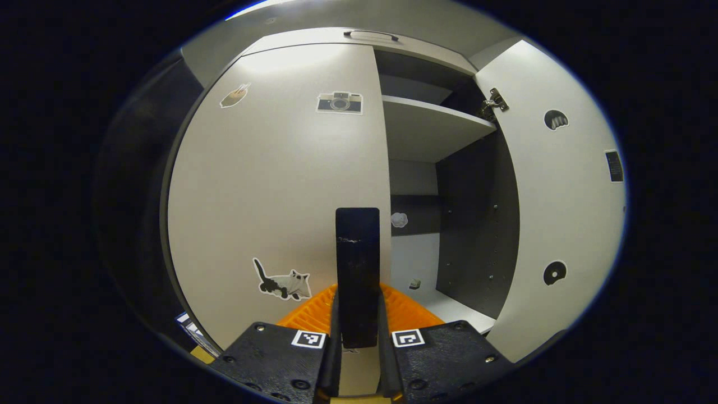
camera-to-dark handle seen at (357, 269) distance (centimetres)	11
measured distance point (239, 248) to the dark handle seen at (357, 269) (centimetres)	11
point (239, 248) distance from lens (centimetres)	14
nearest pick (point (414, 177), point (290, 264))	point (290, 264)
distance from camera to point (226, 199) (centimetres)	14
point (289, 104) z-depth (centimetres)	16
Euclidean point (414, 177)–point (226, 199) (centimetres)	47
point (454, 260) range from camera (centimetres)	41
